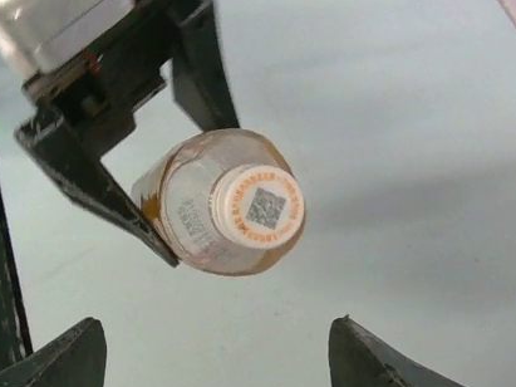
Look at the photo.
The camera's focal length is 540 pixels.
Jaw opening for the white cap?
=> Approximately 3.3 cm
Looking at this photo, what's the depth of the amber-filled bottle?
=> Approximately 18.9 cm
